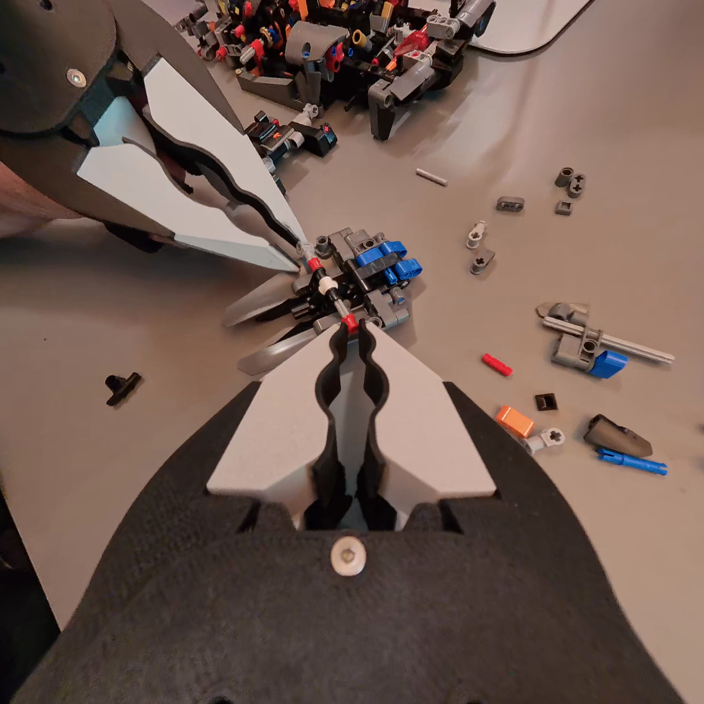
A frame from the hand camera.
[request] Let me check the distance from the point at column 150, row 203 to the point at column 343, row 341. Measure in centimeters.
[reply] 11.2 centimeters
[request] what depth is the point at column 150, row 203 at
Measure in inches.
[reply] 5.4 inches
